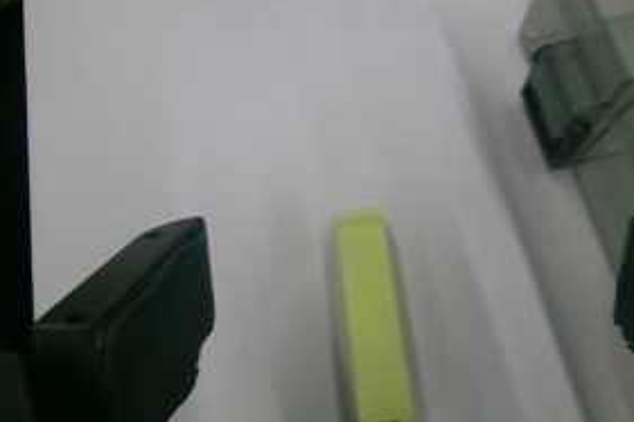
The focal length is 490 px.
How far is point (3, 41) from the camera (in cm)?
24.8
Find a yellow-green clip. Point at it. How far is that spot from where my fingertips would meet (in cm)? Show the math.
Where the fingertips would meet: at (408, 238), depth ≈ 11.2 cm
Yellow-green clip: at (377, 350), depth ≈ 12.3 cm
Forward = object depth − fingertip depth = 12.3 − 11.2 = 1.1 cm
Right of the fingertips ≈ -0.7 cm
Down from the fingertips ≈ 2.9 cm
Distance = √(forward² + right² + down²) = √(1.1² + (-0.7)² + 2.9²) = 3.2 cm
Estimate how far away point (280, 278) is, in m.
0.137
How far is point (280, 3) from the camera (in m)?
0.167
